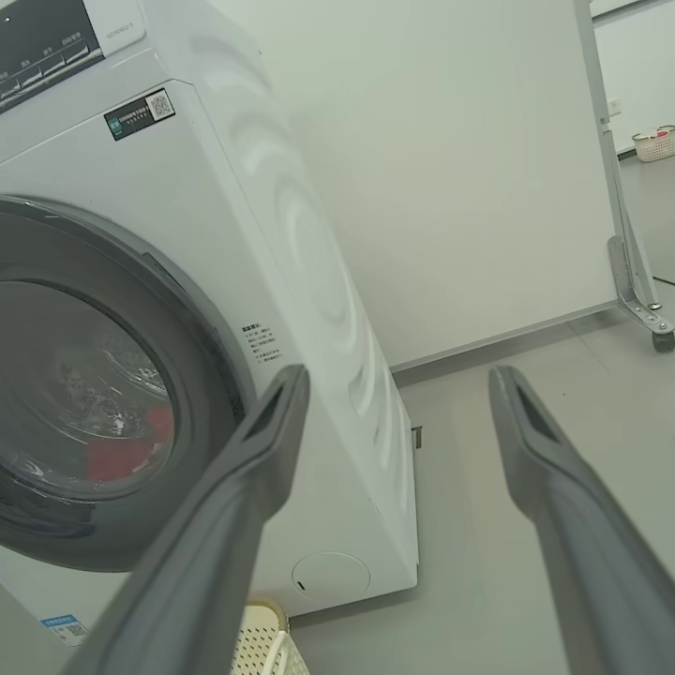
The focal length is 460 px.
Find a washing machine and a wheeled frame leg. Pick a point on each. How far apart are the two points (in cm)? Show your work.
Washing machine: pixel (67, 273), depth ~ 45.5 cm
Wheeled frame leg: pixel (658, 324), depth ~ 94.4 cm
Difference across the image ~ 89.4 cm
Depth difference = 94.4 - 45.5 = 48.9 cm
Straight-line distance = sqrt(difference across the image**2 + depth difference**2) = sqrt(89.4**2 + 48.9**2) = 101.9 cm
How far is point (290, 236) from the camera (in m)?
0.590
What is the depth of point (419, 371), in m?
1.280
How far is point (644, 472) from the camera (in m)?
0.697
